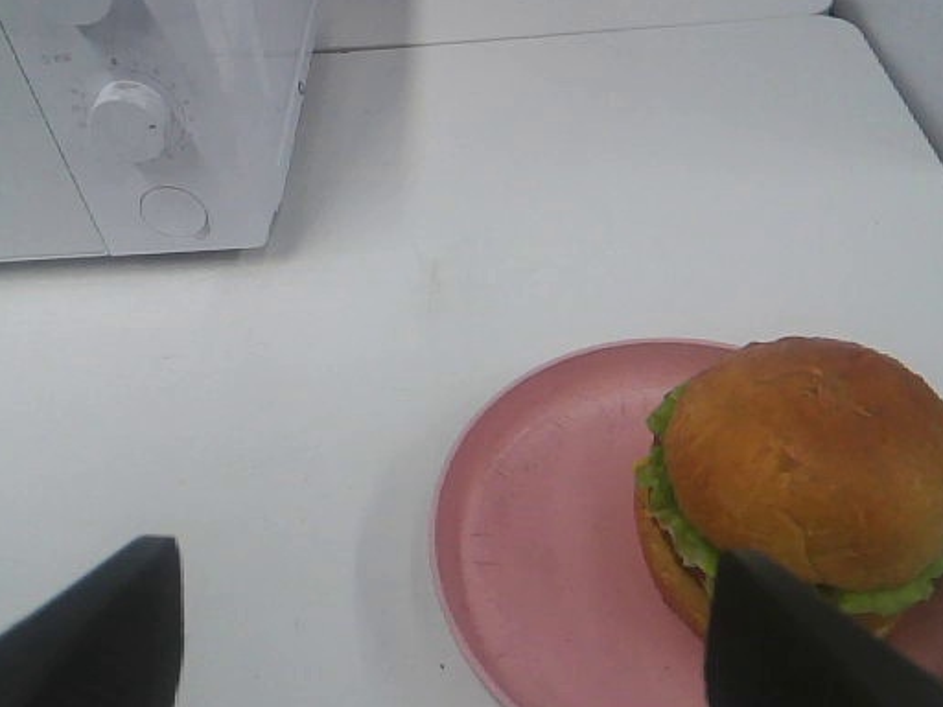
<question>In a depth visualization where nearer surfaces are drawn brighter, which would appear brighter, the burger or the round door button at (174, 212)?</question>
<answer>the burger</answer>
<question>Putting the round door button at (174, 212) and the burger in a lunchbox without changing their sideways order in the image, on which side does the round door button at (174, 212) end up: right or left?</question>
<answer>left</answer>
<question>If a sheet slid horizontally across the camera's lens and covered the round door button at (174, 212) before the burger, which side did it come in from, right or left?</question>
<answer>left</answer>
<question>Imagine walking toward the camera from a point far beyond both objects along its line of sight. Which would you reach second, the burger or the round door button at (174, 212)?</question>
<answer>the burger</answer>
